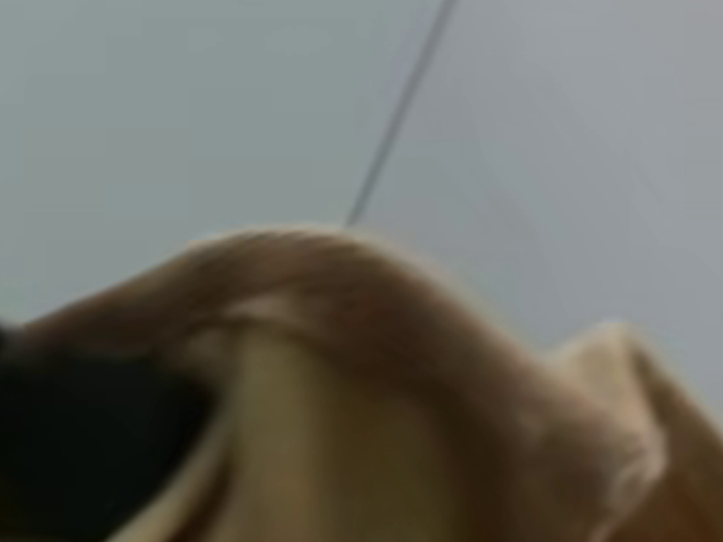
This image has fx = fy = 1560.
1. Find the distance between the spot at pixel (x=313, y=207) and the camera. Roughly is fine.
Approximately 0.69 m.
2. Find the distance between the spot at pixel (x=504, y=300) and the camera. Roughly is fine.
Approximately 0.64 m.
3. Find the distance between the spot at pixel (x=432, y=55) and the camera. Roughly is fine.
Approximately 0.70 m.
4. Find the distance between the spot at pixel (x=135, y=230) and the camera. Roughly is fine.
Approximately 0.73 m.
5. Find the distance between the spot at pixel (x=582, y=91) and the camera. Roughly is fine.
Approximately 0.66 m.
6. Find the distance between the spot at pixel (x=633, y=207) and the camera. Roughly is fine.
Approximately 0.63 m.
